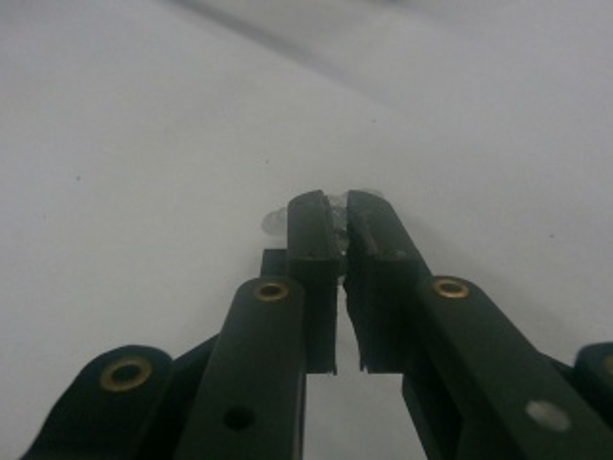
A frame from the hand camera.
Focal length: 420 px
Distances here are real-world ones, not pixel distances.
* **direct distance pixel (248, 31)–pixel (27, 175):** 0.138 metres.
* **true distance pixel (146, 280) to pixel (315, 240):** 0.098 metres.
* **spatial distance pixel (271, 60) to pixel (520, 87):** 0.125 metres.
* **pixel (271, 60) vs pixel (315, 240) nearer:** Pixel (315, 240).
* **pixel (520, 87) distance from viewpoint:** 0.196 metres.
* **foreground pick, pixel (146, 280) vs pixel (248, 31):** Pixel (146, 280).
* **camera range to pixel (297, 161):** 0.183 metres.
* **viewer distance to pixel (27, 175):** 0.195 metres.
